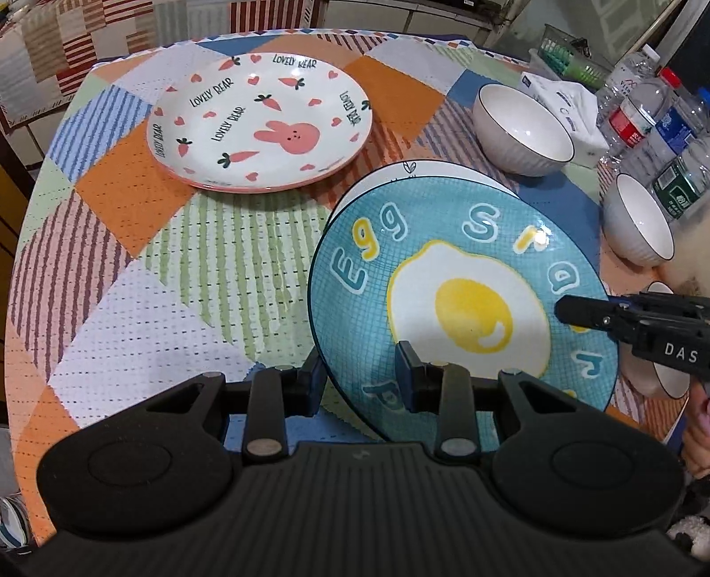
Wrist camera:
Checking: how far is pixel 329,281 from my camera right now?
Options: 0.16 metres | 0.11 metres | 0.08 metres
0.16 metres
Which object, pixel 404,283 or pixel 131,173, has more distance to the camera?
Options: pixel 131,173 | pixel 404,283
pixel 131,173
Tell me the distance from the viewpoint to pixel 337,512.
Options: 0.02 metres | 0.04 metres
0.04 metres
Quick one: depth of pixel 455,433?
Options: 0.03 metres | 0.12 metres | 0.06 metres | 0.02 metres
0.06 metres
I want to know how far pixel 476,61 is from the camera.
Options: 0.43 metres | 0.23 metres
0.43 metres
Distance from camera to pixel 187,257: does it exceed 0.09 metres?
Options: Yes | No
Yes
